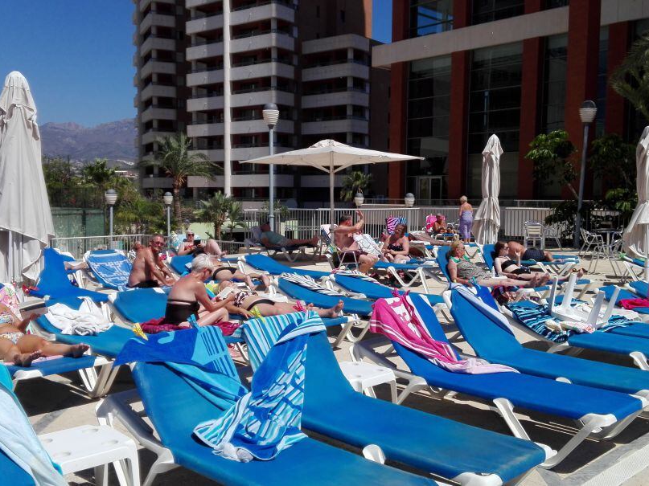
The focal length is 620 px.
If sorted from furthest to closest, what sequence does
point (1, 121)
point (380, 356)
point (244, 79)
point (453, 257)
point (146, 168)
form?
point (146, 168) > point (244, 79) > point (453, 257) > point (1, 121) > point (380, 356)

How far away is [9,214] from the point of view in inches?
258

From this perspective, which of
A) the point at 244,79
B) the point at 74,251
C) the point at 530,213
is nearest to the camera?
the point at 74,251

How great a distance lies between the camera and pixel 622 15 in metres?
23.8

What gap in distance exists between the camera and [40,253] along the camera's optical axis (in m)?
6.80

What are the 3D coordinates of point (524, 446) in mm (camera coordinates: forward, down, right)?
(2920, 965, 950)

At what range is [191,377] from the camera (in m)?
3.35

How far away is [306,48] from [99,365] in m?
48.3

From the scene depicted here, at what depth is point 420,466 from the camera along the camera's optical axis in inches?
110

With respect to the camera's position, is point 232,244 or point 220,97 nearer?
point 232,244

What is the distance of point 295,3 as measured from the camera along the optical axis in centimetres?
4908

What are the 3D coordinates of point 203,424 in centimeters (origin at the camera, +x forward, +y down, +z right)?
(311, 91, -61)

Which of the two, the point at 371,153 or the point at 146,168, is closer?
the point at 371,153

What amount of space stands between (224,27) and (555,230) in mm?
21236

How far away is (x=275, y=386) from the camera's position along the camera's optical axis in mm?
3276

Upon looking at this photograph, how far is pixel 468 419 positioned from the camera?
4300 mm

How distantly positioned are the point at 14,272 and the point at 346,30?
170 ft

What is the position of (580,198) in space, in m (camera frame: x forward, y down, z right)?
(16.16, -1.18, 6.72)

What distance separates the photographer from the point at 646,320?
19.6 ft

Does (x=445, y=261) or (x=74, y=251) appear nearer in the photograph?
(x=445, y=261)

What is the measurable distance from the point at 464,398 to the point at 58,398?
3.08 meters

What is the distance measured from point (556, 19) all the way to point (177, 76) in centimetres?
3828

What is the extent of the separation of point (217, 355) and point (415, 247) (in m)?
8.79
